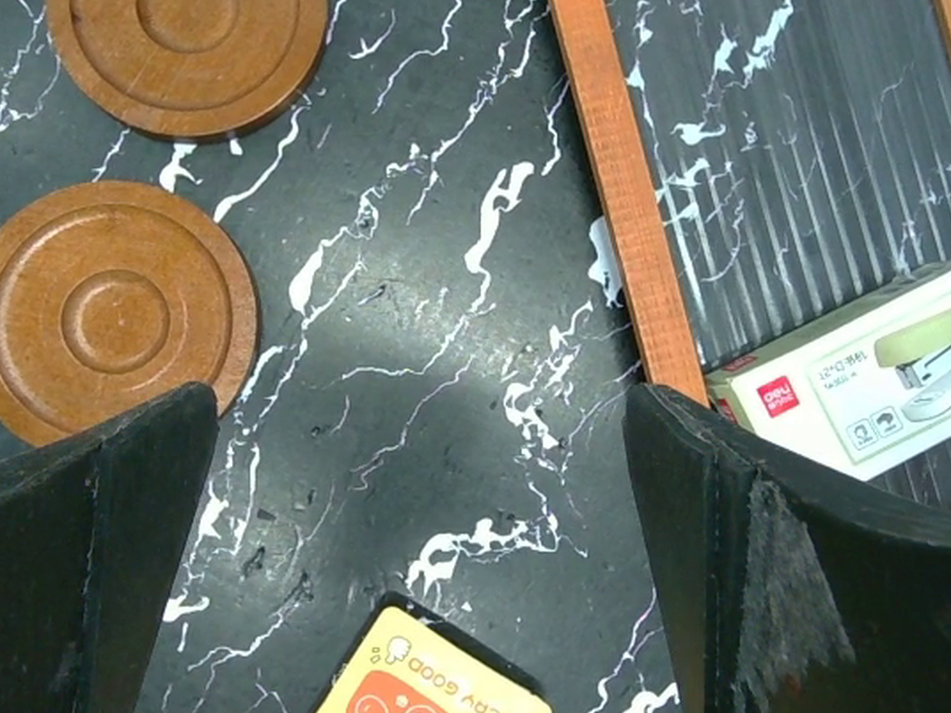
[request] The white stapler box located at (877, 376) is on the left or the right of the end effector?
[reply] right
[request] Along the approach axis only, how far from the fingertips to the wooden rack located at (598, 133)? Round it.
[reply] approximately 15 centimetres
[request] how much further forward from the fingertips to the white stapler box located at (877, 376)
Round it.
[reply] approximately 6 centimetres
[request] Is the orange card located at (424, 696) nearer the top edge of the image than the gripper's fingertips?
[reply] no
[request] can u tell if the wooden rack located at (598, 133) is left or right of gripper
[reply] right
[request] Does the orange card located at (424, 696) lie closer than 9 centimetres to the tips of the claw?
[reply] no
